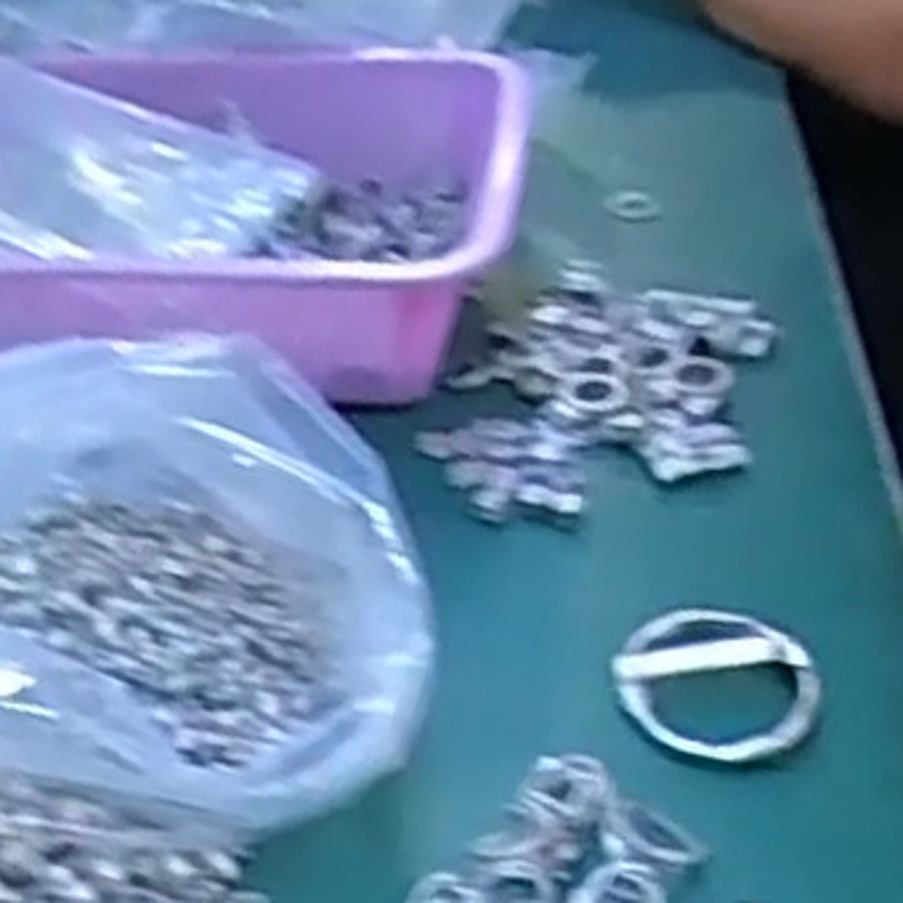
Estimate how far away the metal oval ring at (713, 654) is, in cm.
53.3
